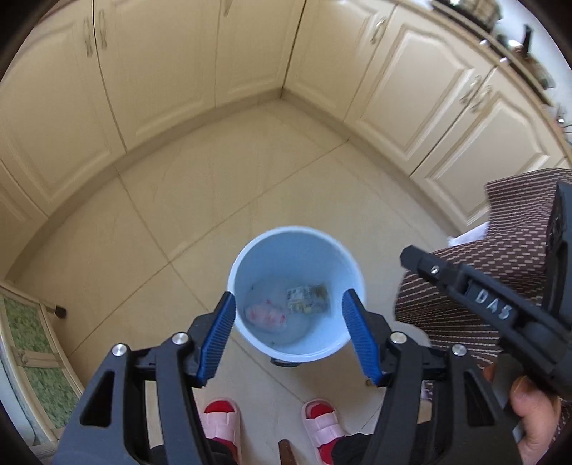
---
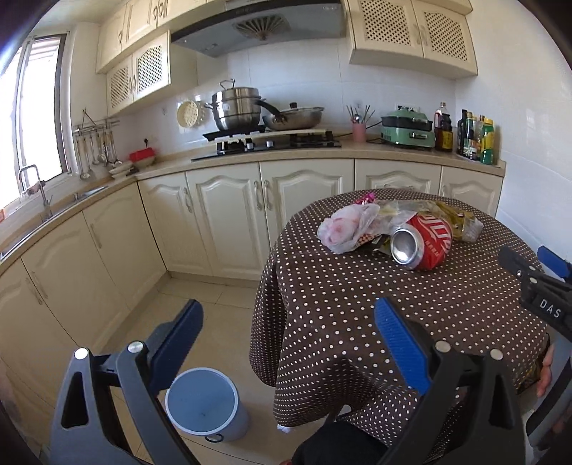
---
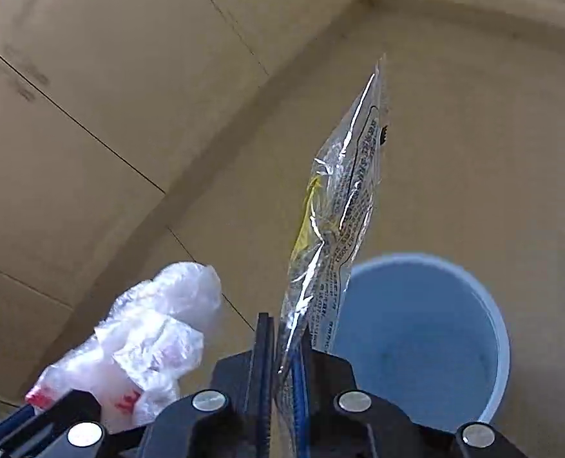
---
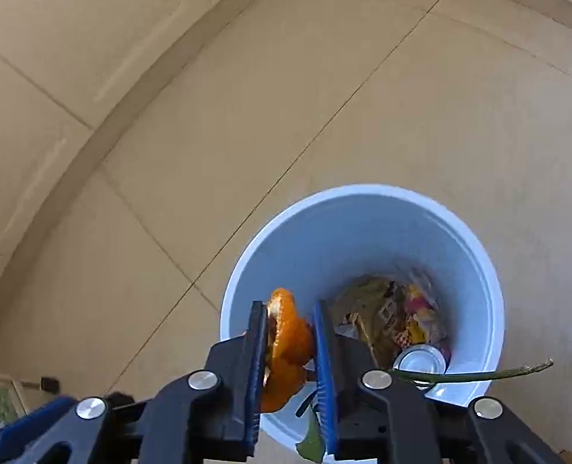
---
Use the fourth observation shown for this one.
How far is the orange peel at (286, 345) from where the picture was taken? 11.3cm
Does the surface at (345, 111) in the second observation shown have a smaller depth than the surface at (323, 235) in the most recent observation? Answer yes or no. No
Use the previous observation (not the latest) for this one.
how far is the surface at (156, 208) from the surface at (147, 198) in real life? 4.1cm
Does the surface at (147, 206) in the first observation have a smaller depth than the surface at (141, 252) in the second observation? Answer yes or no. Yes
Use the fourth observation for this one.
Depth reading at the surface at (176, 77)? 87.4cm
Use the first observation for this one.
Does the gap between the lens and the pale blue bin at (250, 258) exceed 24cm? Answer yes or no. Yes
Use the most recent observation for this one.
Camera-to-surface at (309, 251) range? 37.5cm
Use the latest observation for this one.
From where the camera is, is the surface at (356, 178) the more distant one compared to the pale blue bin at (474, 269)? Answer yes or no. Yes
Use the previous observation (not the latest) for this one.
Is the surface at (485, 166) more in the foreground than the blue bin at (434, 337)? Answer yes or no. No
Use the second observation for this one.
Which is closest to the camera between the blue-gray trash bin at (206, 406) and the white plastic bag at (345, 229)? The white plastic bag
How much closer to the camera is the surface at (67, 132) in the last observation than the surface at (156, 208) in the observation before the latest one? 28.7cm
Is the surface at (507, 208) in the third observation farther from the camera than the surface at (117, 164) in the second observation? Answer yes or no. No
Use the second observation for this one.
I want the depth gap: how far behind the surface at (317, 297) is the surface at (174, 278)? 120.2cm
